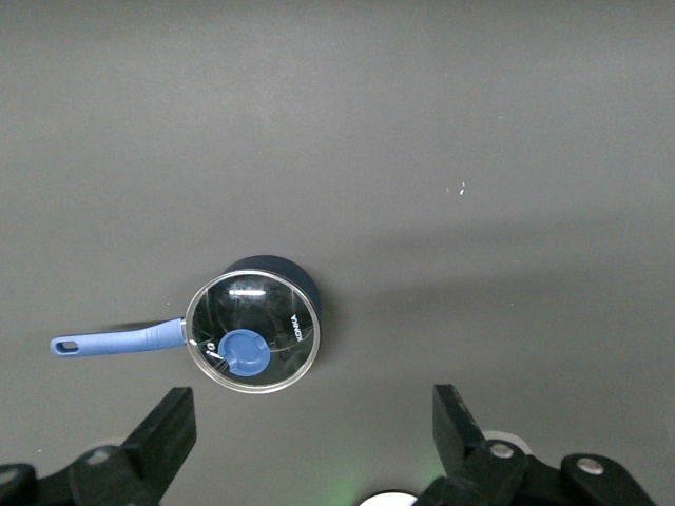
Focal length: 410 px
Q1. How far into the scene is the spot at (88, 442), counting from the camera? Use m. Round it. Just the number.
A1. 0.67

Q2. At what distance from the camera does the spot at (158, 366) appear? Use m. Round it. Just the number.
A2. 0.63

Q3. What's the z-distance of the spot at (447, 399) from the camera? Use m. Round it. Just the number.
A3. 0.13

